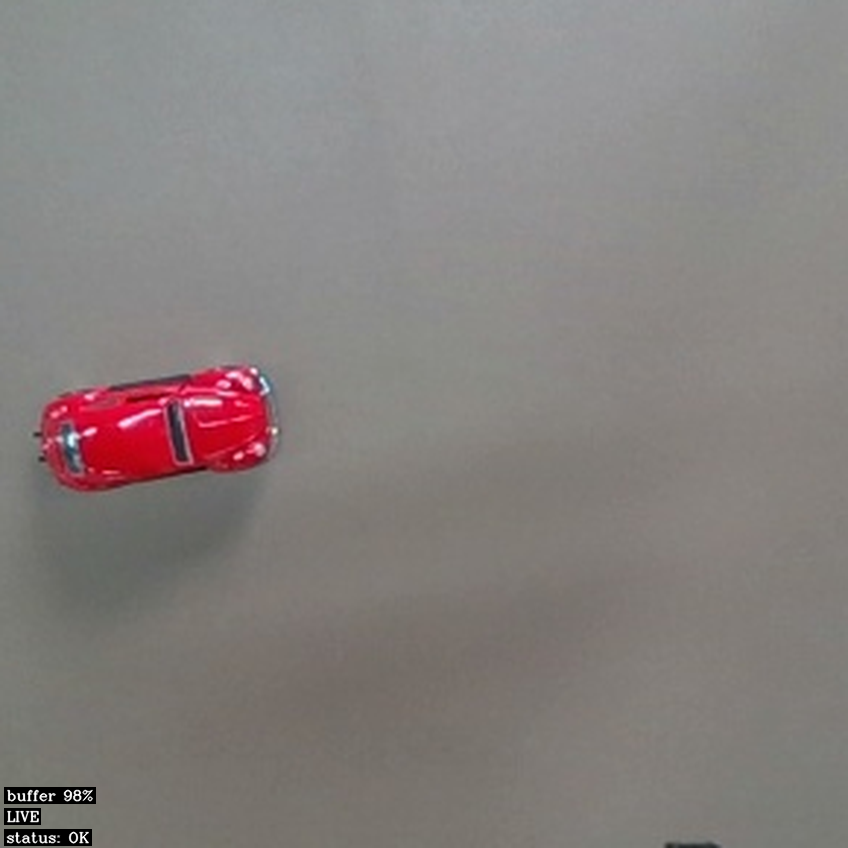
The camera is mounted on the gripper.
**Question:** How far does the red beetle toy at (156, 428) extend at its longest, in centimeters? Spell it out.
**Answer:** Eleven centimetres

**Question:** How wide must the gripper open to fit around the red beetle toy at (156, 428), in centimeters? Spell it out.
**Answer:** Four centimetres

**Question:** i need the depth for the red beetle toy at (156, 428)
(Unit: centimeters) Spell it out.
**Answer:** Fifty-one centimetres

